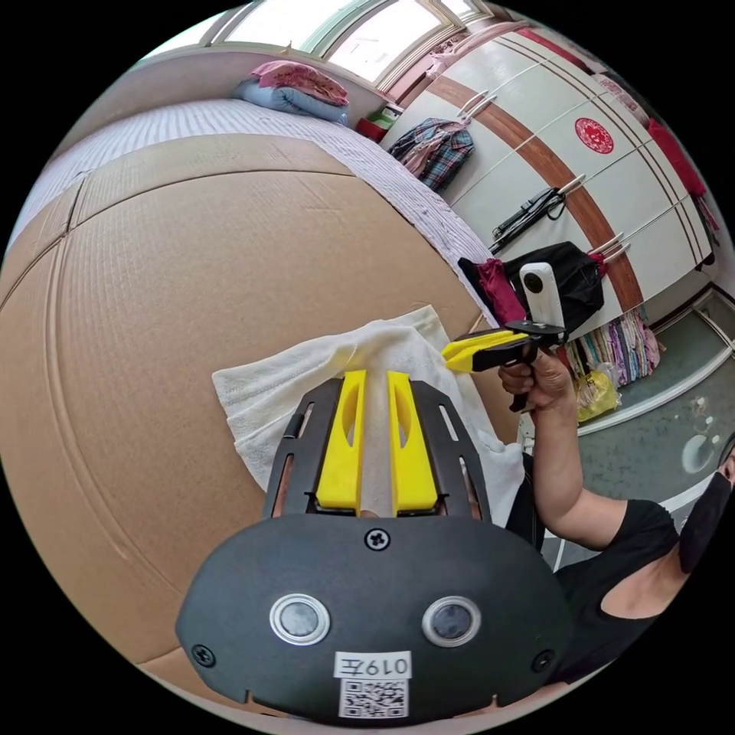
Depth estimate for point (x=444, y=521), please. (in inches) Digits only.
2.0
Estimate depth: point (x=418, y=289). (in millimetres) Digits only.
456
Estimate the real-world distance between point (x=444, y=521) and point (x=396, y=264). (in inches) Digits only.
19.4
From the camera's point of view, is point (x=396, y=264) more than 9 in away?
Yep.
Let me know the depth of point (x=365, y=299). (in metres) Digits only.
0.353
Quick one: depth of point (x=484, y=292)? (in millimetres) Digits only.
751
